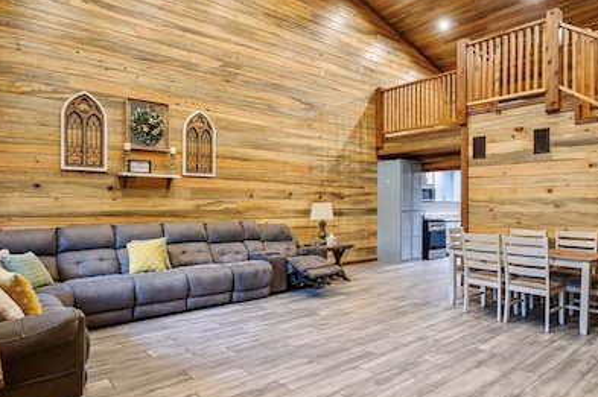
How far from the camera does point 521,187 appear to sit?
522 cm

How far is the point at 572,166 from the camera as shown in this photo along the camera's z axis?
189 inches

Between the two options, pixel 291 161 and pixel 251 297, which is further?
pixel 291 161

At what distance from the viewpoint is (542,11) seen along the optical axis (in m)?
7.53

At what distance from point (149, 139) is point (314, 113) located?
2955mm

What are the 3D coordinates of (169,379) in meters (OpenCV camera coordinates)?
(-0.87, 1.21, 2.72)

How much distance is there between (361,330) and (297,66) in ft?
15.5

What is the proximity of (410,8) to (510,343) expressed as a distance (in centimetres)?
679

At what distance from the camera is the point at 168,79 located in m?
5.53

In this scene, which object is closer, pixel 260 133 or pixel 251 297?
pixel 251 297

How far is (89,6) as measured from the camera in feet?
16.3

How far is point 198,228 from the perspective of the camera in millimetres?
5375

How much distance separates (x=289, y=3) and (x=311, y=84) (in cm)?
135

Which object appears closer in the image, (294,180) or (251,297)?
(251,297)

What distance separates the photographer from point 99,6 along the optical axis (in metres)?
5.03

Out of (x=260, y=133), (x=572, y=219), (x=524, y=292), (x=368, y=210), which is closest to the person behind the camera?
(x=524, y=292)

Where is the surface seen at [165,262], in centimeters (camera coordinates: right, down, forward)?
(-156, 75, 475)

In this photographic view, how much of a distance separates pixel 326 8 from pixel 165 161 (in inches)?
167

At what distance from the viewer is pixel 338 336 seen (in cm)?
356

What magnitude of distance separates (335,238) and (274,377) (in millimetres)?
4342

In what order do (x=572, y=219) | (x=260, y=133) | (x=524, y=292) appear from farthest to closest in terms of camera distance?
1. (x=260, y=133)
2. (x=572, y=219)
3. (x=524, y=292)

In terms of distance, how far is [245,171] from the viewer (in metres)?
6.26

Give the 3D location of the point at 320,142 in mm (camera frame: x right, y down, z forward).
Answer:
(361, -978, 7251)
